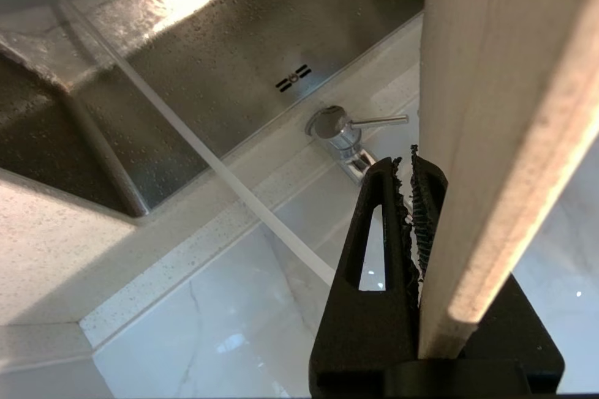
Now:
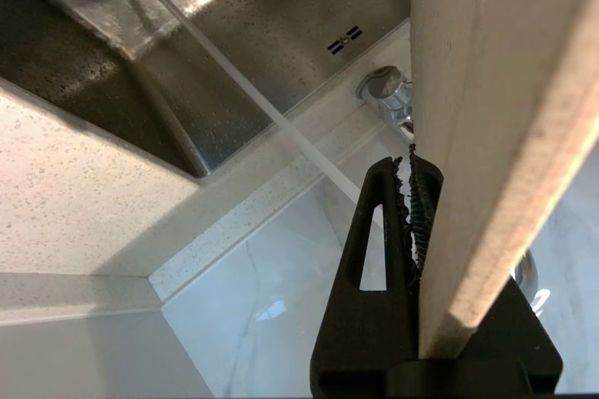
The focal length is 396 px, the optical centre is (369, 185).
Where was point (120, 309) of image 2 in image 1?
[41, 362]
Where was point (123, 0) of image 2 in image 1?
[57, 34]
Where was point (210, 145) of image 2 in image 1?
[151, 183]
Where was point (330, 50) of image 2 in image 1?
[278, 88]
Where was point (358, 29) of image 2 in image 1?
[307, 68]
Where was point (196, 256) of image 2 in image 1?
[134, 298]
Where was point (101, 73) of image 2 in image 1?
[29, 108]
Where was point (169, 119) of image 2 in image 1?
[107, 155]
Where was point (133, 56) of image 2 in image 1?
[69, 89]
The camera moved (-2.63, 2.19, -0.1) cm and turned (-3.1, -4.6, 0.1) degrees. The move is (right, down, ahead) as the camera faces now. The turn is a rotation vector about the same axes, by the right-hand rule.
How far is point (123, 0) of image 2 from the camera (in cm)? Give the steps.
Match in image 1: (57, 34)
Lens distortion: small
Without the rotation = (57, 34) rotated by (3.1, 4.6, -0.1) degrees = (99, 19)
Parallax in x = 99 − 123 = -24 px
Pixels from centre = 99 − 369 = -270 px
Depth = (focal length × move right − pixels from centre × move ahead) ÷ parallax = (396 × (-2.63) − (-270) × (-0.1)) ÷ (-24) = (-1041.48 − 27) ÷ (-24) = -1068.48 ÷ (-24) = 44.5 cm
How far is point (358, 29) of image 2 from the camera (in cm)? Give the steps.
Match in image 1: (307, 68)
Lens distortion: small
Without the rotation = (307, 68) rotated by (3.1, 4.6, -0.1) degrees = (338, 46)
Parallax in x = 338 − 358 = -20 px
Pixels from centre = 338 − 369 = -31 px
Depth = (focal length × move right − pixels from centre × move ahead) ÷ parallax = (396 × (-2.63) − (-31) × (-0.1)) ÷ (-20) = (-1041.48 − 3.1) ÷ (-20) = -1044.58 ÷ (-20) = 52.2 cm
